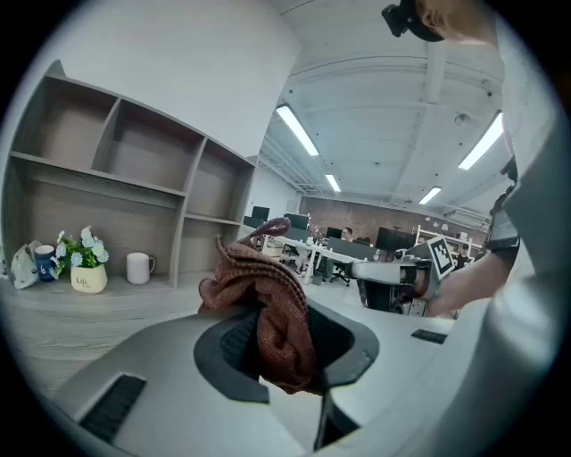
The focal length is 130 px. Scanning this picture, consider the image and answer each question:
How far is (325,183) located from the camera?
14.628 feet

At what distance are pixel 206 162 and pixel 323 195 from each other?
191.50 inches

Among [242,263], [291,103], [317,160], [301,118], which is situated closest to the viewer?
[242,263]

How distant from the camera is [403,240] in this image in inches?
138.59

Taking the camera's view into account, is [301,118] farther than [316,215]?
No

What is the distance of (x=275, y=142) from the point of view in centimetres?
273.6

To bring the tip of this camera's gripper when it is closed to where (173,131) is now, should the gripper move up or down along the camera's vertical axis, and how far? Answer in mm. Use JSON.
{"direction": "up", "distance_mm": 396}

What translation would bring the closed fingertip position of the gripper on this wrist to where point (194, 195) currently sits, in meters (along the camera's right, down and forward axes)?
(-0.399, -0.194, 0.402)

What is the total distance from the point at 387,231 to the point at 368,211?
36.77 inches

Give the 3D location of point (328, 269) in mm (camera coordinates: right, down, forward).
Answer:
(991, 935, 2924)

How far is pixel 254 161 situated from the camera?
59.5cm

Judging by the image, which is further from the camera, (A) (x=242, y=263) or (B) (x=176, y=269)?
(B) (x=176, y=269)

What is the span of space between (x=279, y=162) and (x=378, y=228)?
3.823 metres

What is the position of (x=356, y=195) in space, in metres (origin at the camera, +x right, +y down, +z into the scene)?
(2.499, -1.139, 4.351)

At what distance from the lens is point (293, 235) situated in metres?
2.800

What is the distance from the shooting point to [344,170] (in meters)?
3.353

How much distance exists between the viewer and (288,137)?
8.431 feet

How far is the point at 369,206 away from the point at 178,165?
5.074m

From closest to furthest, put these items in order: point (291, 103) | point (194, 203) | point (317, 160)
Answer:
point (194, 203), point (291, 103), point (317, 160)

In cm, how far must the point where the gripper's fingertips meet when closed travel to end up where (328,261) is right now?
306.5

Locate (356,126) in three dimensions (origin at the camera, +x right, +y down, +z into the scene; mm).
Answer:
(1189, -1710, 1782)

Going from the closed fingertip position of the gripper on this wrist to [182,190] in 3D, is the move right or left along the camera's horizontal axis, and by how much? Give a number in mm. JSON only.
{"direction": "left", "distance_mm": 379}

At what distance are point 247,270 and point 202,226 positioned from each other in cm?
61.4

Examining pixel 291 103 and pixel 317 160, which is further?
pixel 317 160

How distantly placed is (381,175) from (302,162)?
7.144 ft

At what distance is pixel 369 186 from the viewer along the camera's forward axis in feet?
12.396

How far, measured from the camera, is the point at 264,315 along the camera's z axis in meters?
0.077
